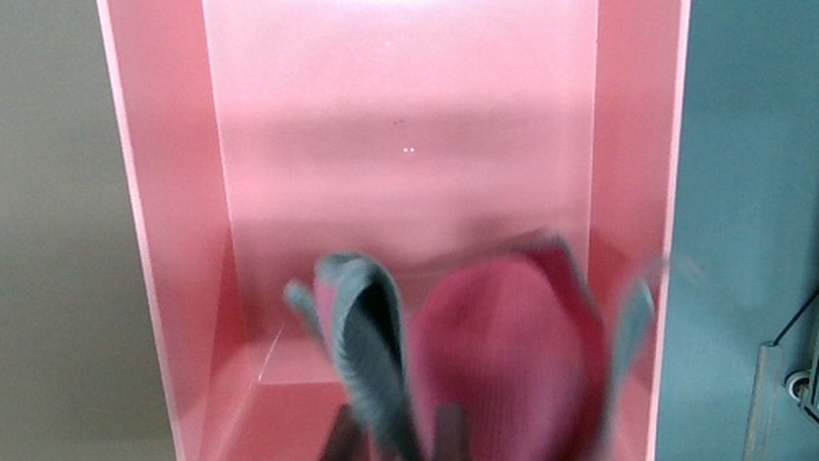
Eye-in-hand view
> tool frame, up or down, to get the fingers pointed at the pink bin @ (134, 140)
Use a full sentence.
For pointing at the pink bin @ (134, 140), the required vertical shift in the tool frame is up.
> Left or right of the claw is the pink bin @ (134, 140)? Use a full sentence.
To bring the tool in line with the pink bin @ (134, 140), nudge it left.
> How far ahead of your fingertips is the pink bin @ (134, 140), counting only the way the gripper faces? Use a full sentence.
The remaining forward travel before the fingers are even with the pink bin @ (134, 140) is 4.6 in.
